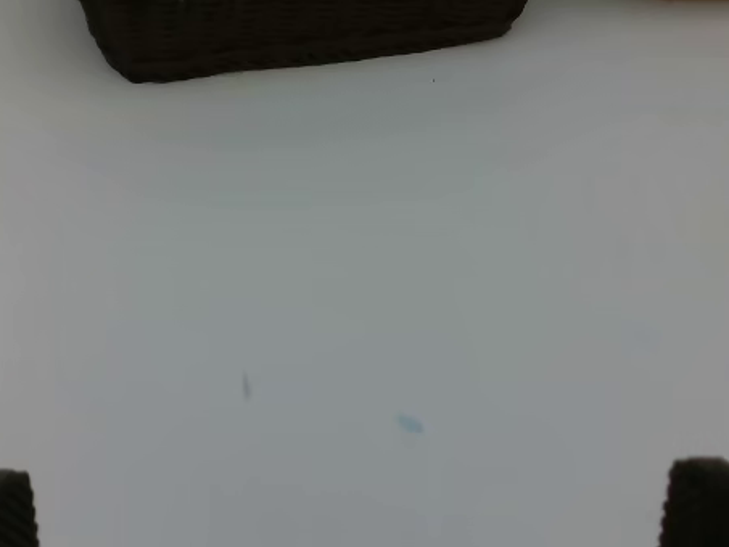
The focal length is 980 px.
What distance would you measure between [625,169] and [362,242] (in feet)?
0.400

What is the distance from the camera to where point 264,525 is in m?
0.304

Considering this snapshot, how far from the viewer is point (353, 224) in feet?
1.266

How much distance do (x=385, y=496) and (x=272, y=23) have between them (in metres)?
0.202

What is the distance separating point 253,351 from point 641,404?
13.5 cm

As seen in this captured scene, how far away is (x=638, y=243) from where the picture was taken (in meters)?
0.394

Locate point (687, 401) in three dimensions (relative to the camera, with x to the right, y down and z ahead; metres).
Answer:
(0.112, 0.044, 0.350)

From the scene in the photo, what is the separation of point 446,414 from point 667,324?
0.095 meters

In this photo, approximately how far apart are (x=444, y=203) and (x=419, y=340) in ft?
0.230

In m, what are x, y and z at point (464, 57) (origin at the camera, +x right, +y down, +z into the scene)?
(0.047, -0.101, 0.459)

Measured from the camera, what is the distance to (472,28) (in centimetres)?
44.5

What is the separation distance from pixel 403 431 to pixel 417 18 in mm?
191

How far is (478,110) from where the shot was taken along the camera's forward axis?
43.7cm

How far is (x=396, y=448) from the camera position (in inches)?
12.83

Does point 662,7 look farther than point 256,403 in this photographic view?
Yes

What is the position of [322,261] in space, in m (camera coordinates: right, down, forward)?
(-0.016, -0.005, 0.373)

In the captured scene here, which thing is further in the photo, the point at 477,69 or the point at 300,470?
the point at 477,69

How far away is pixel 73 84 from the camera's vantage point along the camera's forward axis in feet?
1.382

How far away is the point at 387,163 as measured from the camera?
41.0cm

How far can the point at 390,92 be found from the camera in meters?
0.438

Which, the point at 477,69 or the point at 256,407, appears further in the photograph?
the point at 477,69
